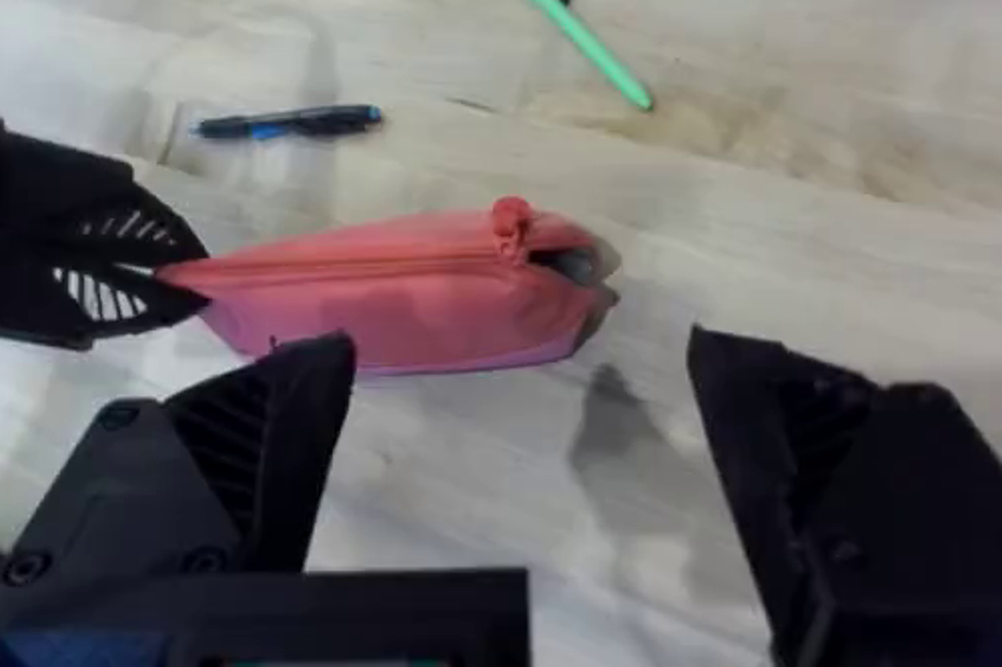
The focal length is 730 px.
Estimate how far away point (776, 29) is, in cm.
38.2
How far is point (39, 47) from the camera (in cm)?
56.1
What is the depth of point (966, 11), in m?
0.353
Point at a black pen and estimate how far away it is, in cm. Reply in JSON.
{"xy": [291, 123], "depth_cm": 46.3}
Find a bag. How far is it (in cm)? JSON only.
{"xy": [399, 287], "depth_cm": 33.4}
